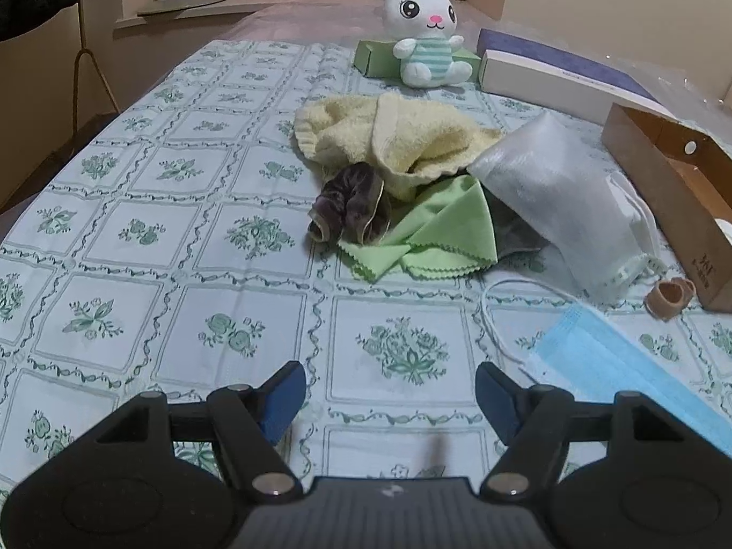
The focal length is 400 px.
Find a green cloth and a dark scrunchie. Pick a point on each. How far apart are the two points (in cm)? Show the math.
Green cloth: pixel (435, 238), depth ≈ 27.8 cm
Dark scrunchie: pixel (349, 205), depth ≈ 25.9 cm
Difference in the image plane ≈ 6.1 cm
Depth difference = 27.8 − 25.9 = 1.9 cm
Straight-line distance = √(difference in the image plane² + depth difference²) = √(6.1² + 1.9²) = 6.4 cm
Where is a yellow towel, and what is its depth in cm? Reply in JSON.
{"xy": [397, 138], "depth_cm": 26.4}
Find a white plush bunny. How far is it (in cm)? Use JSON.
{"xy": [427, 34], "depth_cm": 49.1}
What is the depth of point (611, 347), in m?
0.25
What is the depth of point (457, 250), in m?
0.28
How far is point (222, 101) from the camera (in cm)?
43.6
